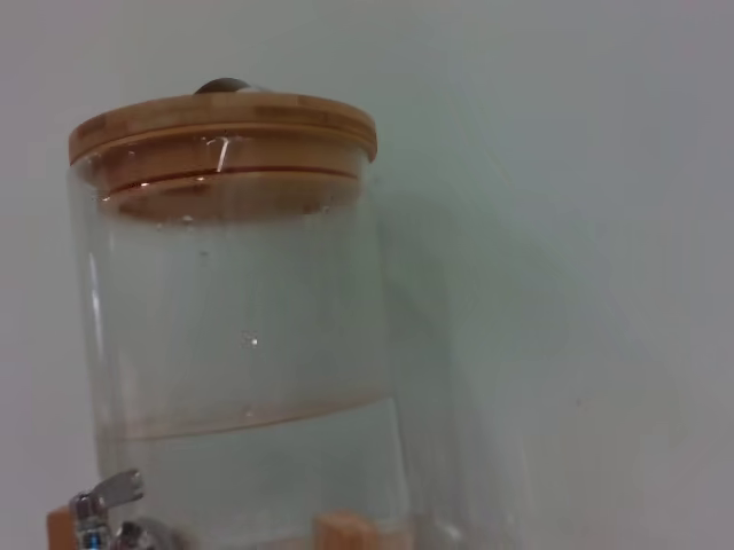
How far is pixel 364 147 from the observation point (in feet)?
1.126

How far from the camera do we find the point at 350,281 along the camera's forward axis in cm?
32.7

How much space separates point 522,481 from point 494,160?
0.186m

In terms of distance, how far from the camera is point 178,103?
0.287 meters

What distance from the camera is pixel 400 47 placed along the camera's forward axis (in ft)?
1.416

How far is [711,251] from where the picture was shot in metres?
0.356

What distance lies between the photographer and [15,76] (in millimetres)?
595

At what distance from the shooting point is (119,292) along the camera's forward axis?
31.7 centimetres

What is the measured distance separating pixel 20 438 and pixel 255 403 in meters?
0.409

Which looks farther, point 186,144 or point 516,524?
point 516,524

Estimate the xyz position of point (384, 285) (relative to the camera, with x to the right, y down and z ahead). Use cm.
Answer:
(0.6, 0.5, 43.5)

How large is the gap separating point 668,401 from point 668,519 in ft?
0.202

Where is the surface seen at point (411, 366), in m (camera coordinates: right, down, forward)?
(0.022, 0.054, 0.429)

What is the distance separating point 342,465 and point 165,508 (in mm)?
76

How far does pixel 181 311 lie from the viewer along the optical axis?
0.302 m

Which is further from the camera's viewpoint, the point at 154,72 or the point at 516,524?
the point at 154,72

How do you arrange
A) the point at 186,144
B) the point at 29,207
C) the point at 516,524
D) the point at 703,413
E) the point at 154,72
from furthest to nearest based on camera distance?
the point at 29,207 > the point at 154,72 > the point at 516,524 > the point at 703,413 > the point at 186,144

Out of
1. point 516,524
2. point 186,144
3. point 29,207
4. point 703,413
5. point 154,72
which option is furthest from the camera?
point 29,207

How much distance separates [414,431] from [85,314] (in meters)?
0.293

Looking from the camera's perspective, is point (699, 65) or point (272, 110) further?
point (699, 65)

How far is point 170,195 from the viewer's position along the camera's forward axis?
30.2cm

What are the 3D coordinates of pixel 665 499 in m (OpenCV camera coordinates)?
(0.151, 0.115, 0.365)

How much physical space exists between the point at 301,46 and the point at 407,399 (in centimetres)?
24.2
